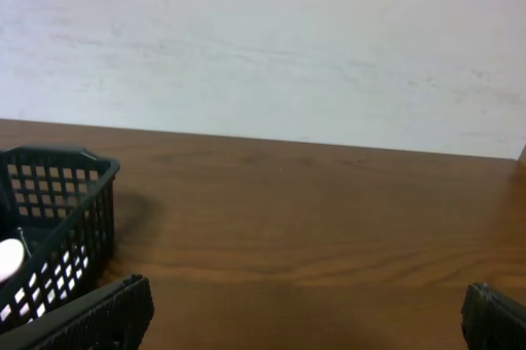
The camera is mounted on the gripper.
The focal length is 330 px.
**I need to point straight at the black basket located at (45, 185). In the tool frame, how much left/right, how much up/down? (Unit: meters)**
left 0.271 meters and down 0.074 meters

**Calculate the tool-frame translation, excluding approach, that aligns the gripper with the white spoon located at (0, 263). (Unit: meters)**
left 0.264 meters and down 0.110 meters

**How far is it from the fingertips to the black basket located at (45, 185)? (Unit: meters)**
~0.369 meters

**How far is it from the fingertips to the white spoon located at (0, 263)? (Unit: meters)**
~0.326 meters

